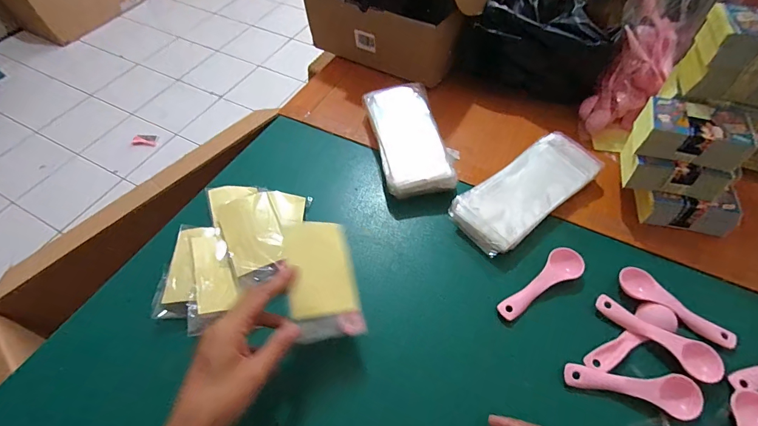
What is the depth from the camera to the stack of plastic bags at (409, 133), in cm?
52.0
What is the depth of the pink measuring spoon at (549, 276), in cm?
40.5
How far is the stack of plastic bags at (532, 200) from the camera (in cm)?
46.5
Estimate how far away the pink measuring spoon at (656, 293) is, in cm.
38.8
